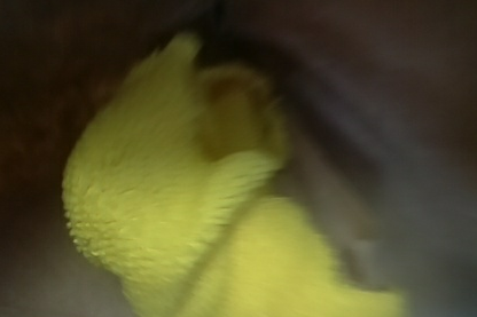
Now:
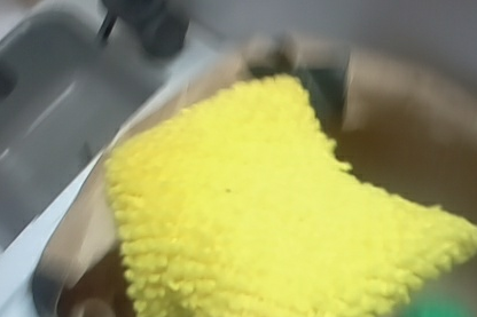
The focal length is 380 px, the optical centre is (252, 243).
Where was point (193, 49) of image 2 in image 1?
out of view
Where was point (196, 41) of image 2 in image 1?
out of view
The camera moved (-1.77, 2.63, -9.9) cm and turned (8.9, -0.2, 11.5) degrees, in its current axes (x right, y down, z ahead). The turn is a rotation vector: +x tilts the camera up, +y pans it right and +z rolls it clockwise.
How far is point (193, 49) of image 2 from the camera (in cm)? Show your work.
Match in image 1: out of view, so can't triangulate
Estimated depth ~ 27.2 cm
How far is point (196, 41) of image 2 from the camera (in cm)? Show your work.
Match in image 1: out of view, so can't triangulate
Estimated depth ~ 27.3 cm
